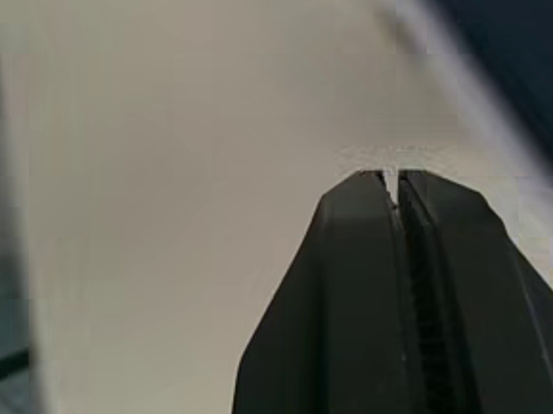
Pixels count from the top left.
[INFO] the point at <303, 353> range from camera: 67 millimeters.
[INFO] depth of the point at <360, 198>: 83 millimeters.
[INFO] the point at <310, 355> camera distance: 67 millimeters.
[INFO] the point at <548, 294> to the point at <310, 355> straight line: 23 millimeters.
[INFO] the point at <548, 294> z-depth: 70 millimeters.
